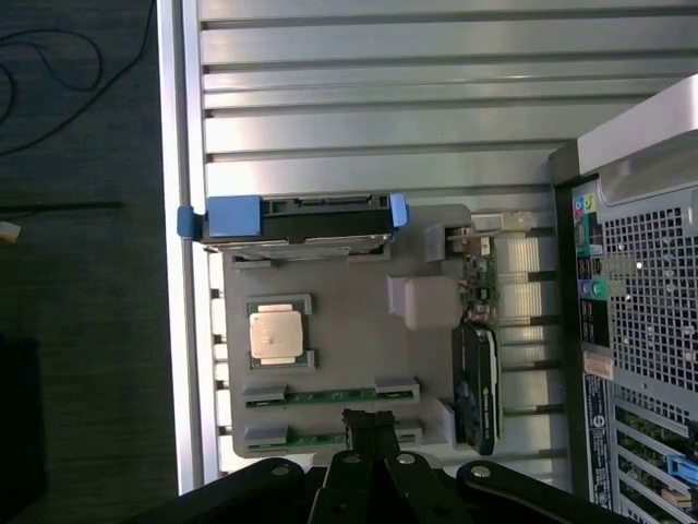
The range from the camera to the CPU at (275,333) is 355 mm.
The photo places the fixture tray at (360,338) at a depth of 369 mm.
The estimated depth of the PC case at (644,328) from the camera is 295 mm.
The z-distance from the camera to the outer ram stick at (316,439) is 360 mm.
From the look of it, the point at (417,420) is 366 mm from the camera.
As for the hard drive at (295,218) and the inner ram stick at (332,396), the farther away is the inner ram stick.
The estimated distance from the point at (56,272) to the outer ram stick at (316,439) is 1175 mm.
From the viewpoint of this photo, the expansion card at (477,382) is 303 mm away.
